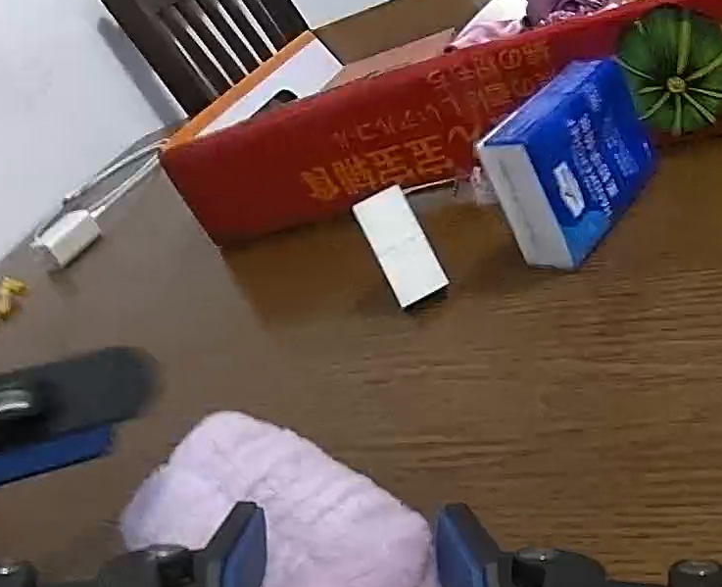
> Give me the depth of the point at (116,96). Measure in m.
0.988
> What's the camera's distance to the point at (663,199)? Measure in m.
0.270
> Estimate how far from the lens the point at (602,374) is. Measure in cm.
20.8
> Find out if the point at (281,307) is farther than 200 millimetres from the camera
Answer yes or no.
Yes.
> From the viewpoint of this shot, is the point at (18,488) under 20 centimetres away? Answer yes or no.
No.
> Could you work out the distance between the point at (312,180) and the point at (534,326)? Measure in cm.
18.1
